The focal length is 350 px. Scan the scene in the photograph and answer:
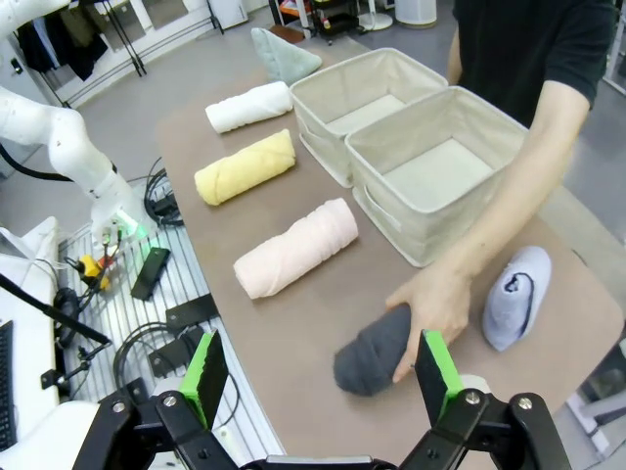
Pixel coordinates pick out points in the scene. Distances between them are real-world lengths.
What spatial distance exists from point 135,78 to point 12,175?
6.309 ft

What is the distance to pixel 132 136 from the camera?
2.677 meters

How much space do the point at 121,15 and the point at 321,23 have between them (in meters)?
2.334

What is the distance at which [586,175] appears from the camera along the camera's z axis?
161.7 centimetres

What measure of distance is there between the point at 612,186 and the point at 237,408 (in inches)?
87.40

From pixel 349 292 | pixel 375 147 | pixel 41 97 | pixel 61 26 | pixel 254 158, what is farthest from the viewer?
pixel 41 97

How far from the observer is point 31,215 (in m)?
2.483

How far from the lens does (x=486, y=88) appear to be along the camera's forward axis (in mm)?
685

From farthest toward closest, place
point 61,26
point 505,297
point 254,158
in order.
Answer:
point 61,26
point 254,158
point 505,297

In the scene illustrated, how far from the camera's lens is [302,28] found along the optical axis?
303.9cm

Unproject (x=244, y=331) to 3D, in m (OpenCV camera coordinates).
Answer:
(-0.118, 0.149, 0.584)

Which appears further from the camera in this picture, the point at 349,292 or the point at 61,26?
the point at 61,26

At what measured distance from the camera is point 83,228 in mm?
1040

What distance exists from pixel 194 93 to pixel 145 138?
1.983 feet

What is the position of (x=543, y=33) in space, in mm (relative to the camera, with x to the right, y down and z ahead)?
(407, -372, 455)

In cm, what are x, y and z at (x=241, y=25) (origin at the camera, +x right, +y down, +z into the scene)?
(-83.8, -251.2, 351.5)

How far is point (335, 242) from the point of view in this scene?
1.941 ft

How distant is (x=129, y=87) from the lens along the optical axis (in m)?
3.296

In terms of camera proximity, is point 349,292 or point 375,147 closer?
point 349,292

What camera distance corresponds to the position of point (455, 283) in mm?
398

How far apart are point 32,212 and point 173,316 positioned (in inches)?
112.61

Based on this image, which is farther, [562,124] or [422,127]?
[422,127]

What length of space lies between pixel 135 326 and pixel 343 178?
616 mm
